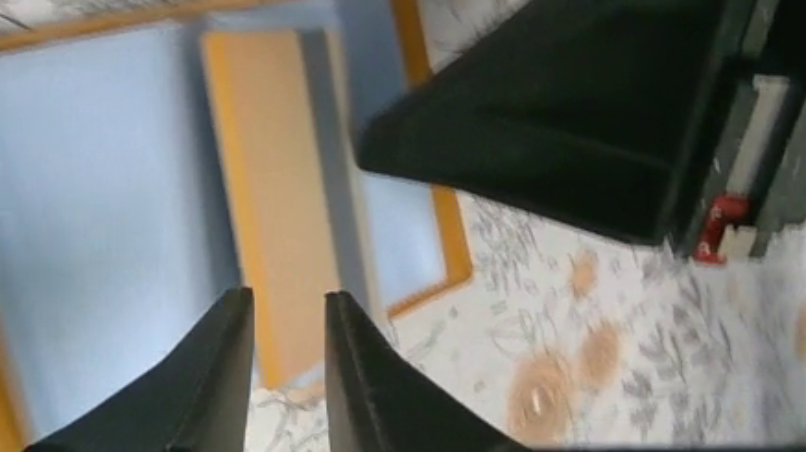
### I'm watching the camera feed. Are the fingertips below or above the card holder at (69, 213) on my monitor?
below

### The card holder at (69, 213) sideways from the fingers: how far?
left by 0.048 m

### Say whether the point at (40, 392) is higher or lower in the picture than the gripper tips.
lower

